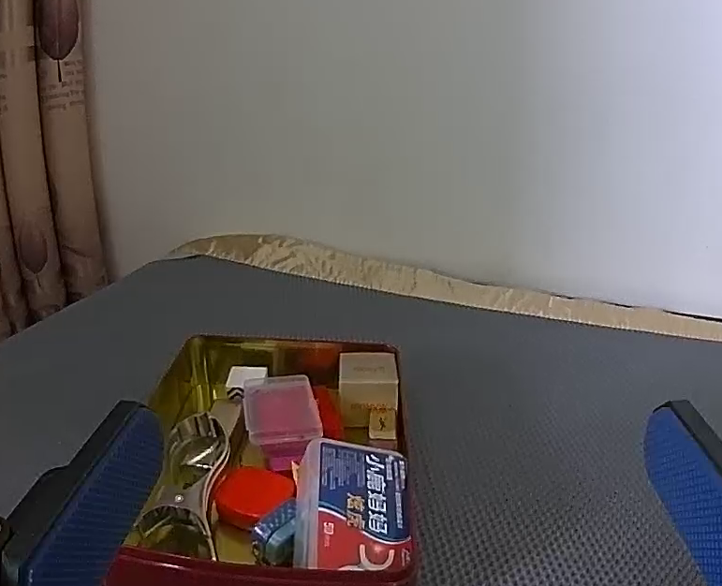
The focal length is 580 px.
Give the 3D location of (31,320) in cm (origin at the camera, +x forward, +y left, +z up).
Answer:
(90.8, 58.5, -6.2)

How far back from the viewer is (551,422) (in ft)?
1.498

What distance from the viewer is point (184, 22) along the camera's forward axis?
724 millimetres

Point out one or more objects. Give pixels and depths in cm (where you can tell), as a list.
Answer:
- grey mesh mat (594, 490)
- small blue block (276, 526): 30.7 cm
- beige cube-shaped box (367, 382): 42.8 cm
- pink insert (281, 409): 40.1 cm

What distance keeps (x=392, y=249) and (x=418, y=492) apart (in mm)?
438

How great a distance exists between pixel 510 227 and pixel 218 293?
0.365 m

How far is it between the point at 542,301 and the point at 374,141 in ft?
0.953

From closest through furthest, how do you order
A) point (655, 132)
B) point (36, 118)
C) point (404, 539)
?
point (404, 539), point (655, 132), point (36, 118)

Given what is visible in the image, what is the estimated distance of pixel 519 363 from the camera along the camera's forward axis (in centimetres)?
53.1

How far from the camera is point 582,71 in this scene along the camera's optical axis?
0.591m

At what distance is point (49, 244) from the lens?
2.942 ft

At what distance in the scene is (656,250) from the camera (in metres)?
0.652

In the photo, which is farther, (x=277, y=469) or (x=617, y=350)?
(x=617, y=350)

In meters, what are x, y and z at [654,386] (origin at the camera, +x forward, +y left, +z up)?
(0.497, -0.276, -0.095)

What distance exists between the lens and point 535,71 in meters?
0.611

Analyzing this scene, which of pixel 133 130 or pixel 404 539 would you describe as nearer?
pixel 404 539

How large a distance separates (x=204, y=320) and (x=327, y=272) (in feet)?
0.758

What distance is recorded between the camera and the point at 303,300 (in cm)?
60.2
